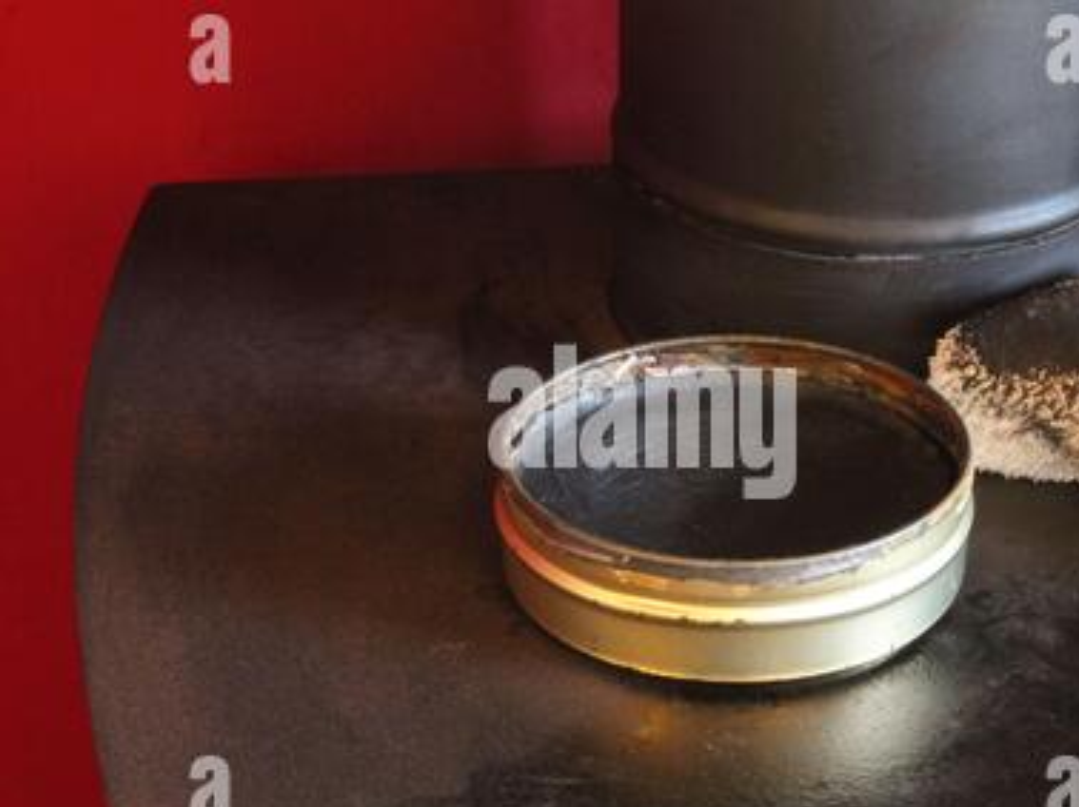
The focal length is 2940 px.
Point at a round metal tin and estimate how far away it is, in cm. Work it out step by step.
Pixel: (717, 588)
Opposite edges: (506, 554), (963, 537)
Span in the image = √((963 − 506)² + (554 − 537)²) = 457 px
Physical span ≈ 9.4 cm
Depth = focal length × physical span / span in the image = 2940 × 9.4 / 457 = 60.5 cm
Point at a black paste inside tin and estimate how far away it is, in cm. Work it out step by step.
Pixel: (712, 503)
Opposite edges: (523, 486), (957, 474)
Span in the image = √((957 − 523)² + (486 − 474)²) = 434 px
Physical span ≈ 9.5 cm
Depth = focal length × physical span / span in the image = 2940 × 9.5 / 434 = 64.4 cm
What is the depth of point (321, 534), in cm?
66.2
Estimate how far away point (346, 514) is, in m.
0.67
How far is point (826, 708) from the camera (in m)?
0.61
